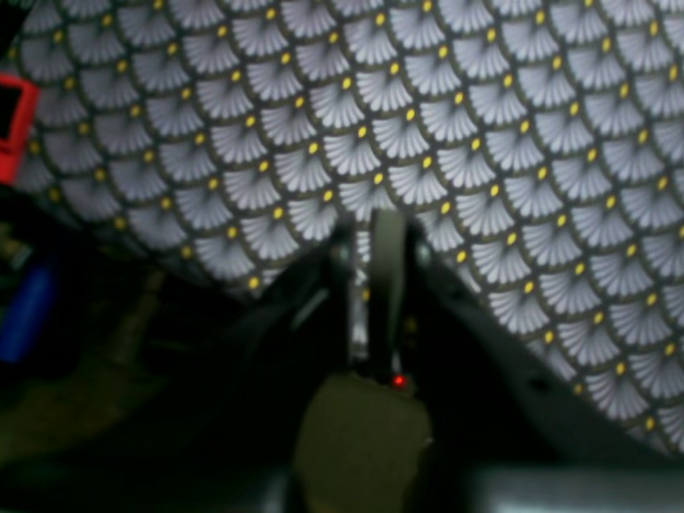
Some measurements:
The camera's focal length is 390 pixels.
From the camera, how far is point (x=422, y=178)?
Answer:
206 mm.
Give the depth of the red clamp at pixel (x=9, y=129) relative to the camera.
Answer:
220 mm.
Quick sanity check: point (x=672, y=20) more than 90 mm out from the camera? Yes or no?
Answer:
Yes.
Check whether the distance from the camera to point (x=408, y=201) is below 300 mm. Yes or no?
Answer:
Yes.
which is deeper point (x=588, y=353) or point (x=170, y=97)
Answer:
Point (x=170, y=97).
From this vantage point, how far off is point (x=78, y=225)?
Answer:
224 mm.
Compute the depth of point (x=477, y=63) in camera coordinates.
Answer:
209 mm.
